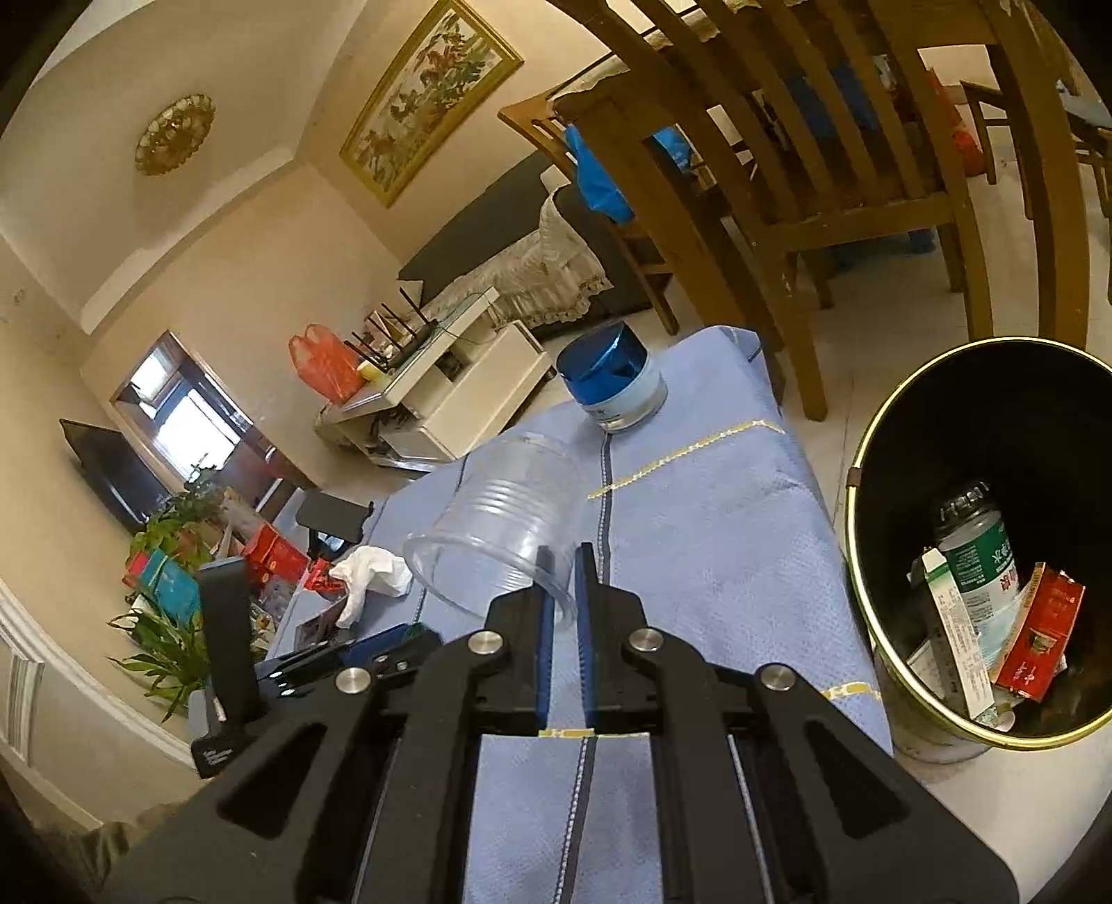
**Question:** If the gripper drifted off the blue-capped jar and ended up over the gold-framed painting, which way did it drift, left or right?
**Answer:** Left

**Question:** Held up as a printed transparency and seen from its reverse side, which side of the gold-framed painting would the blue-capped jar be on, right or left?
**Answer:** Left

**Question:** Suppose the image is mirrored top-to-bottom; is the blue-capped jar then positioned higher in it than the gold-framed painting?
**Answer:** Yes

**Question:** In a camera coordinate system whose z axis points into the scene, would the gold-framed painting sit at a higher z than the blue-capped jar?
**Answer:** Yes

